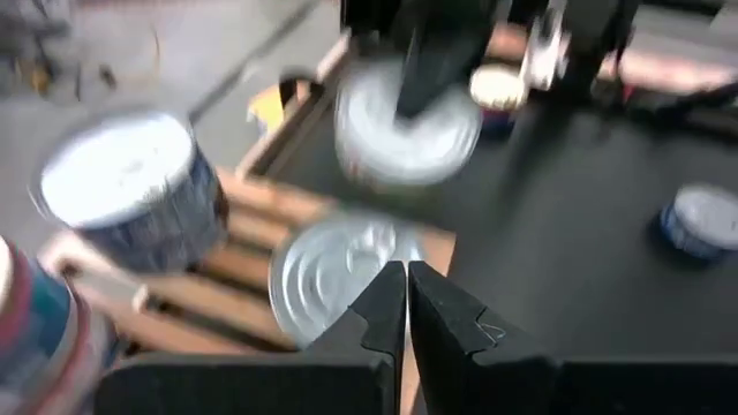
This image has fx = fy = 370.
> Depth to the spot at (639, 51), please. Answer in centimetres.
The spot at (639, 51) sits about 66.2 centimetres away.
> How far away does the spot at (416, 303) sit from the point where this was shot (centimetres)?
Approximately 8.7 centimetres.
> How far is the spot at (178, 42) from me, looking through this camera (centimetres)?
Looks like 216.7 centimetres.
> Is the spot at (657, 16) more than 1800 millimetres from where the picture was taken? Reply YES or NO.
NO.
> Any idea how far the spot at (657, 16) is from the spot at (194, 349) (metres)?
Approximately 0.960 metres.
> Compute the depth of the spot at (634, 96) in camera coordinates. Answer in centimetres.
That's 56.1 centimetres.
